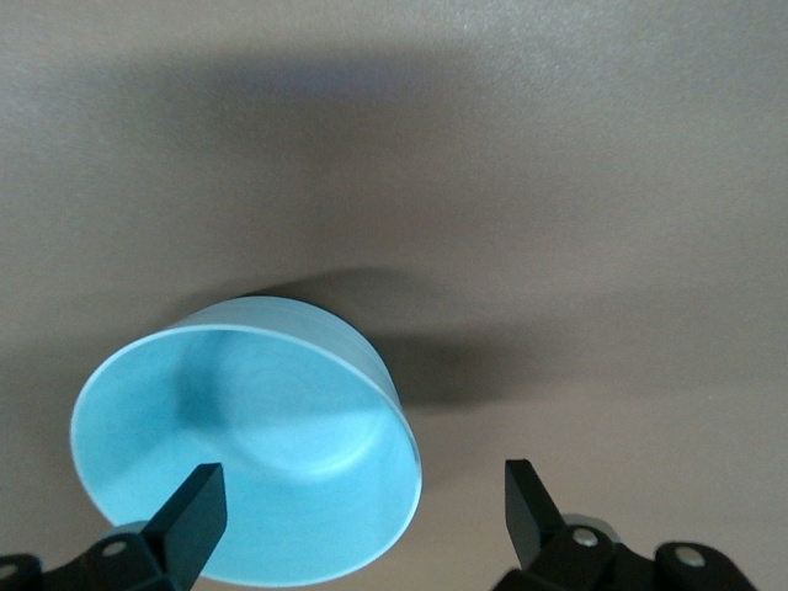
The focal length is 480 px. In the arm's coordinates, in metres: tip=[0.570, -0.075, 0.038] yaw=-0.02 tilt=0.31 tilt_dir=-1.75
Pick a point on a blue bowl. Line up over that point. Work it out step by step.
Blue bowl: at (246, 475)
Spot straight below the gripper: (374, 401)
Offset right in the image ≈ -0.059 m
Offset up in the image ≈ -0.040 m
Image right, in the arm's axes = (cos(yaw), sin(yaw)) = (cos(-0.02), sin(-0.02)) = (1.000, -0.020)
Image up, in the arm's axes = (-sin(yaw), cos(yaw)) = (0.020, 1.000)
Move = offset right × image right + offset up × image up = -0.059 × (1.000, -0.020) + (-0.040) × (0.020, 1.000) = (-0.060, -0.039) m
New position = tip + move = (0.570, -0.075) + (-0.060, -0.039) = (0.510, -0.114) m
Length of the move = √((-0.060)² + (-0.039)²) = 0.072 m
Lined up before the move (within 0.02 m)? 0.072 ≥ 0.02, so no
